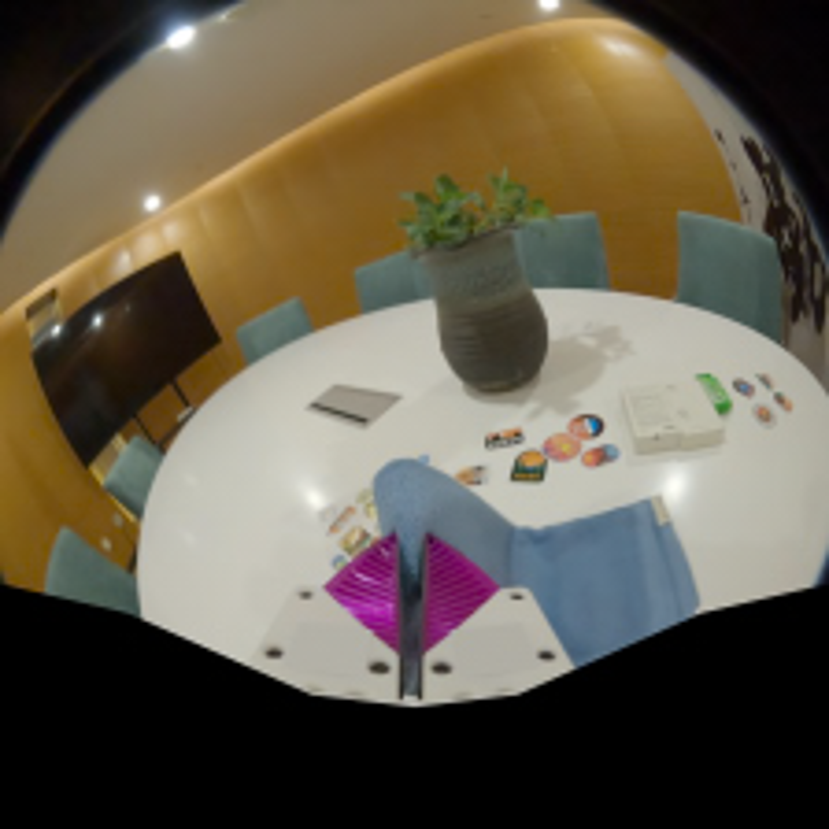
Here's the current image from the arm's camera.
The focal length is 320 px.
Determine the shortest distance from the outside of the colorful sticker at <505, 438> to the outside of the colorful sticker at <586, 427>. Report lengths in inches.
2.8
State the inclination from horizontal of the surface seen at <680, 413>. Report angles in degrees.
0
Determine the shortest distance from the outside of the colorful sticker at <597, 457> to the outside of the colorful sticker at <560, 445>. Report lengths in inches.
0.5
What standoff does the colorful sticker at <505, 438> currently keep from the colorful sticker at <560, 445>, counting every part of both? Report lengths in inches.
1.8
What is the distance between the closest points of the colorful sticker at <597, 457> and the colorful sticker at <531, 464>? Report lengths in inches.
2.0
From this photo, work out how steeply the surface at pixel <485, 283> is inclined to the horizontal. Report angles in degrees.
88
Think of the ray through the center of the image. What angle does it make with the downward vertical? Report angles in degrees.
60
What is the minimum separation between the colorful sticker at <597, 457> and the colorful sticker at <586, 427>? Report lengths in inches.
0.9
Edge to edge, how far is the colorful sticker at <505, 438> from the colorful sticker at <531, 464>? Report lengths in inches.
1.3
